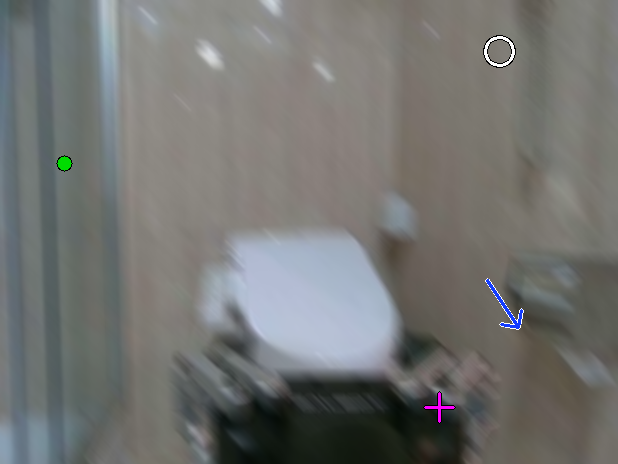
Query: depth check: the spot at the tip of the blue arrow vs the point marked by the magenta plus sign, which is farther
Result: the spot at the tip of the blue arrow
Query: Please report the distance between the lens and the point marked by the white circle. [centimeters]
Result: 80.3 centimetres
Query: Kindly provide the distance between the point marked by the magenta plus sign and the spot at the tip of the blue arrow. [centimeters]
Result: 64.6 centimetres
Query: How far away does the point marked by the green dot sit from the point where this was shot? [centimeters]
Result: 80.6 centimetres
